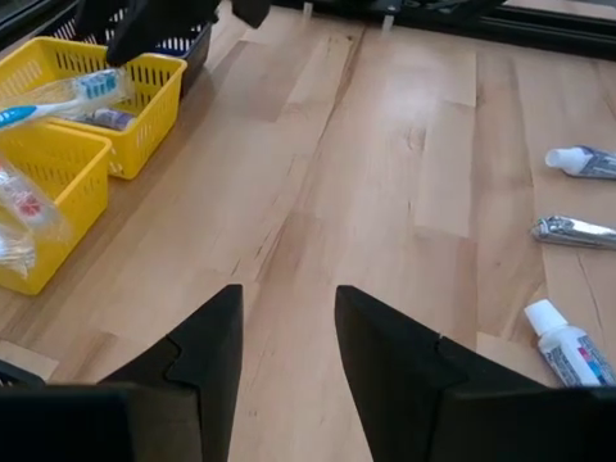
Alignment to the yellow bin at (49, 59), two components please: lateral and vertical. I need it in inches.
Left 8.1 inches, up 3.1 inches
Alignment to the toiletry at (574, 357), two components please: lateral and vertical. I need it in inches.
Right 6.6 inches, down 3.4 inches
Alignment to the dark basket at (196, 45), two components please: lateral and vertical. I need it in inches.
Left 2.6 inches, up 3.6 inches
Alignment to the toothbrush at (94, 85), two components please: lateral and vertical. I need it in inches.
Left 5.4 inches, up 2.2 inches
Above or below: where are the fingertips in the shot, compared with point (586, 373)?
Above
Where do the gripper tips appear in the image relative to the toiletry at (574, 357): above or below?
Above
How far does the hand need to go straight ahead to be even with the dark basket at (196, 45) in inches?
~13.3 inches
